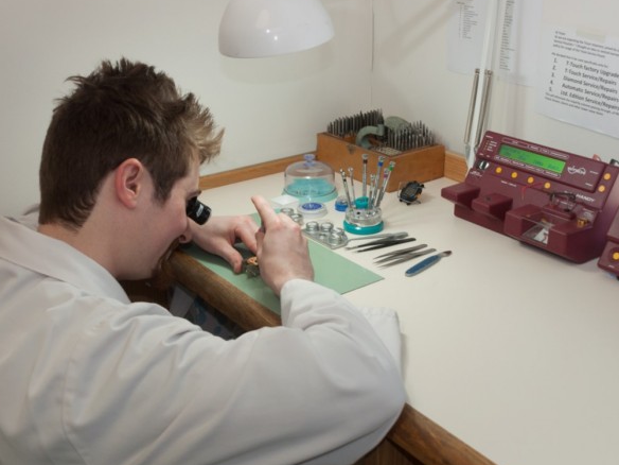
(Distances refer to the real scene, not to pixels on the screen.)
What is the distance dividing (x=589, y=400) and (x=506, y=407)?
12cm

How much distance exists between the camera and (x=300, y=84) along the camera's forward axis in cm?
211

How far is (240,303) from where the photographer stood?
1.39m

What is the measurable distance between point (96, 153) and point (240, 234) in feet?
1.66

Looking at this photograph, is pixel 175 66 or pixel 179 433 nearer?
pixel 179 433

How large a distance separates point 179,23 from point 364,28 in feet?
1.88

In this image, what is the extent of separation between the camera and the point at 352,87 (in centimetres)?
221

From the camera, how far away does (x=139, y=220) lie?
1.15 meters

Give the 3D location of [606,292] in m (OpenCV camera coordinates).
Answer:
(0.54, 0.11, 1.37)

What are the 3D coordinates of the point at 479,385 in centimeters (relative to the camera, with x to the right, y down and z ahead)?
(25, 22, 109)

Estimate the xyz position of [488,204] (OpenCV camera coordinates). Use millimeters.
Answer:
(384, -60, 1618)

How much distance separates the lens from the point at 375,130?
1994 mm

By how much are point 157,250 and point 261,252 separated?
0.25 metres

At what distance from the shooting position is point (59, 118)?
115 centimetres

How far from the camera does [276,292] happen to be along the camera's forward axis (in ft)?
4.35

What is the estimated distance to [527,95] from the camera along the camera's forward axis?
1791 mm

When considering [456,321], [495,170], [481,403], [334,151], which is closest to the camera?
[481,403]

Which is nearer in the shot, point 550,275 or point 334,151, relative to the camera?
point 550,275

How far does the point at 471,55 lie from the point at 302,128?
1.71 feet

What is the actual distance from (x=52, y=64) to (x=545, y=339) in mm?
1233

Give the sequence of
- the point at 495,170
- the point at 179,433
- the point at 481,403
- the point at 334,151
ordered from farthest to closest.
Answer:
the point at 334,151, the point at 495,170, the point at 481,403, the point at 179,433

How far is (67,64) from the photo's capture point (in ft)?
5.76

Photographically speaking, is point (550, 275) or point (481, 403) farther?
point (550, 275)
